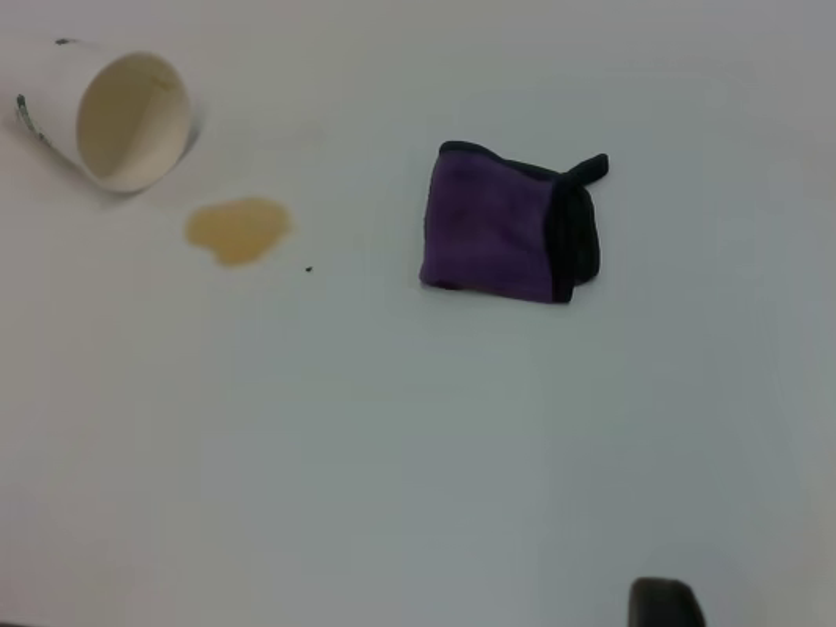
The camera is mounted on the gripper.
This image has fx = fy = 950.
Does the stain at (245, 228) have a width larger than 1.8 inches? yes
